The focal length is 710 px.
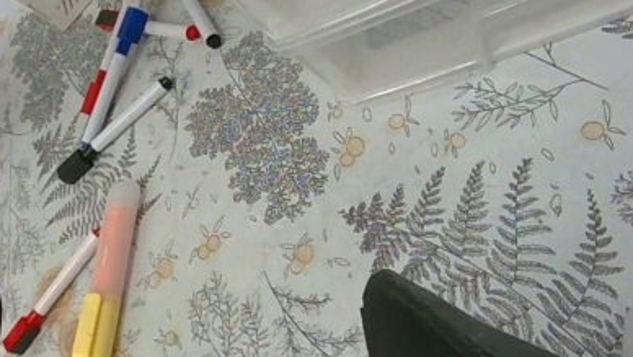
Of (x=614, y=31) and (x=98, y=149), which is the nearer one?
(x=614, y=31)

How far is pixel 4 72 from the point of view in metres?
0.586

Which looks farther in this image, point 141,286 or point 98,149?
point 98,149

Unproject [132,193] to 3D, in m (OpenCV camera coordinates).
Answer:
(-0.117, 0.009, 0.435)

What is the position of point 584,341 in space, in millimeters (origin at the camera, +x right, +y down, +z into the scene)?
(99, 62, 287)

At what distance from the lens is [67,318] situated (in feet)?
1.429

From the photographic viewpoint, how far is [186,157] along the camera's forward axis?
0.431 meters

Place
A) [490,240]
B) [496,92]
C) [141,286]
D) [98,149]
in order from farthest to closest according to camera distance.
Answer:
[98,149], [141,286], [496,92], [490,240]

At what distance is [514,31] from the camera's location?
1.101 feet

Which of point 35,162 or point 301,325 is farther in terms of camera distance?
point 35,162

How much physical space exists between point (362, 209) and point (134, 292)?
0.152 metres

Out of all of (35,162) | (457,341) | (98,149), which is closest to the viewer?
(457,341)

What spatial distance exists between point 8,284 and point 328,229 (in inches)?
10.23

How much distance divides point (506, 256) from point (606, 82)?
0.274 feet

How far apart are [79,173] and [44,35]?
0.547 feet

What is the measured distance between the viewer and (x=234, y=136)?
1.367 feet

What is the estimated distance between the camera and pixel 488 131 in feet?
1.108

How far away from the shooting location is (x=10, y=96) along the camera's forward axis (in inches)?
22.32

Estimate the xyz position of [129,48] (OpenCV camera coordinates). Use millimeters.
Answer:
(-134, -93, 492)

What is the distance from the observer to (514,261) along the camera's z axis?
31.1cm

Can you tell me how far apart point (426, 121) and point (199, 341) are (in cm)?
16.4

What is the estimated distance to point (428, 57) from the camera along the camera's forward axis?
0.343 metres

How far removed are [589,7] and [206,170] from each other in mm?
213
